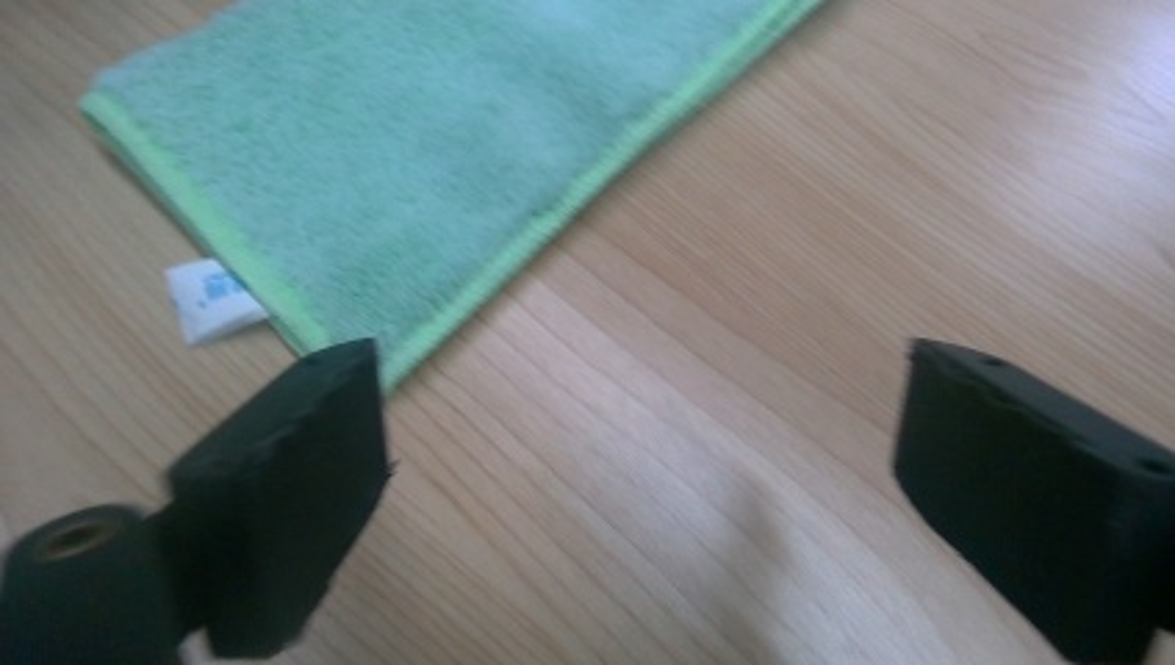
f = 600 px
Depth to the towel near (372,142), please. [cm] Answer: Approx. 17.0 centimetres
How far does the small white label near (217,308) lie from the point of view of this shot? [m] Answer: Approx. 0.144 metres
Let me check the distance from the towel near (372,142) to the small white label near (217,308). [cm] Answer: Approx. 6.1 centimetres
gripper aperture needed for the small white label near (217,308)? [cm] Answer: Approx. 1.7 centimetres
